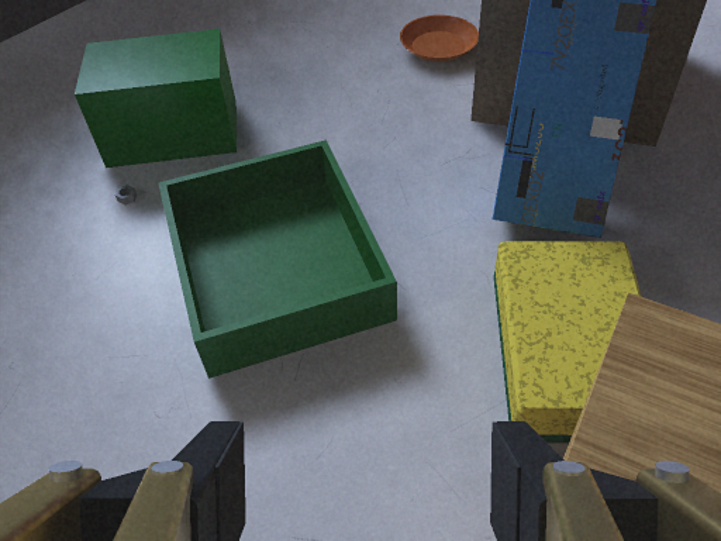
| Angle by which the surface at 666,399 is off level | 0° |
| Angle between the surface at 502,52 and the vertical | 0° |
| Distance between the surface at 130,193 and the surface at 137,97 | 0.05 m |
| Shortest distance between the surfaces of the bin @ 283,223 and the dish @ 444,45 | 0.12 m |
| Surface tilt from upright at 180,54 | 90° |
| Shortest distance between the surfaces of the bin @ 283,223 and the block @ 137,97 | 0.04 m |
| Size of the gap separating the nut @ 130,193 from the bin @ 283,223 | 0.03 m |
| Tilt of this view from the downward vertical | 41° |
